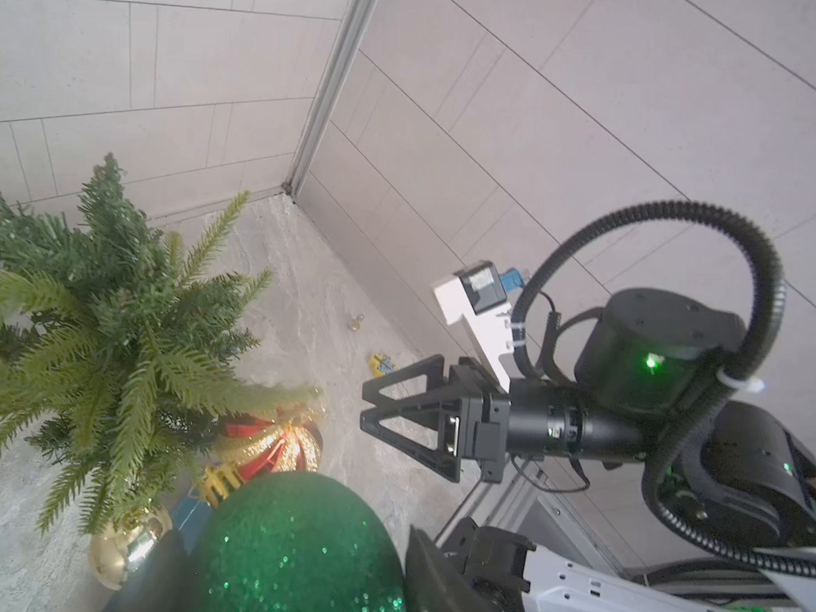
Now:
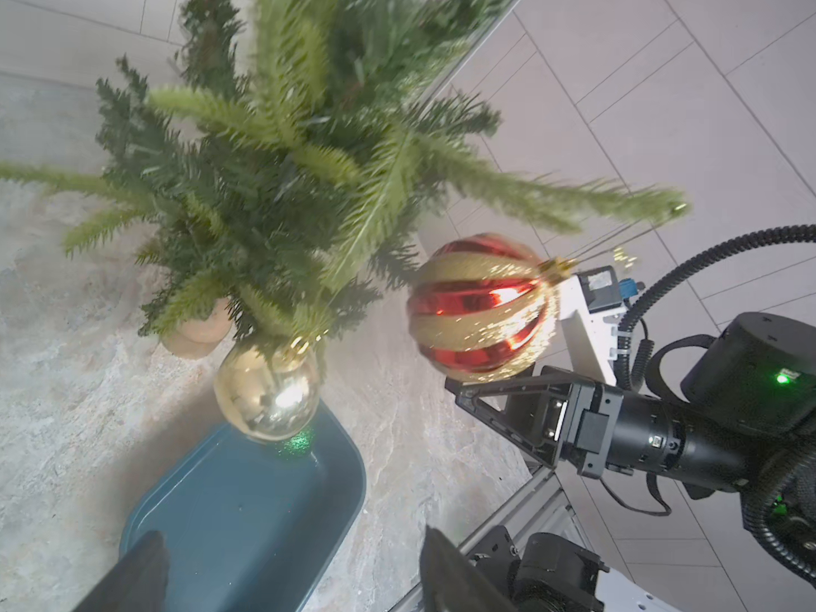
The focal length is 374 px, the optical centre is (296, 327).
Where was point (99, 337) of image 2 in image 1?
[52, 483]
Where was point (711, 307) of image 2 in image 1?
[594, 269]
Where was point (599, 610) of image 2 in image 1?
[527, 589]
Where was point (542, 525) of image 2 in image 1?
[510, 505]
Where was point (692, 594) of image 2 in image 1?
[663, 526]
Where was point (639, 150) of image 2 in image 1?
[495, 147]
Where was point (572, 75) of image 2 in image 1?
[423, 95]
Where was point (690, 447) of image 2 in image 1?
moved
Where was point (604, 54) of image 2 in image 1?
[442, 72]
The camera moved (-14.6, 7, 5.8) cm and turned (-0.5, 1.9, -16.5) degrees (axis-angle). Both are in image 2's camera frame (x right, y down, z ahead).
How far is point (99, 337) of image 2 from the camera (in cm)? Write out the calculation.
Match in image 1: (52, 483)
Lens distortion: small, but non-square pixels can throw off triangulation
Estimated depth ~ 39.1 cm
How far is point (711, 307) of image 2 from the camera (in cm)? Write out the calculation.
Match in image 1: (594, 269)
Lens distortion: small
With the camera's turn undone = (594, 269) rotated by (0.5, -1.9, 16.5) degrees = (579, 350)
Shift in x = 579 - 711 = -132 px
Pixels from centre = 579 - 296 = 283 px
Depth = (focal length * move right - pixels from centre * move ahead) / shift = (374 * (-14.6) - 283 * 5.8) / (-132) = (-5460.4 - 1641.4) / (-132) = -7101.8 / (-132) = 53.8 cm
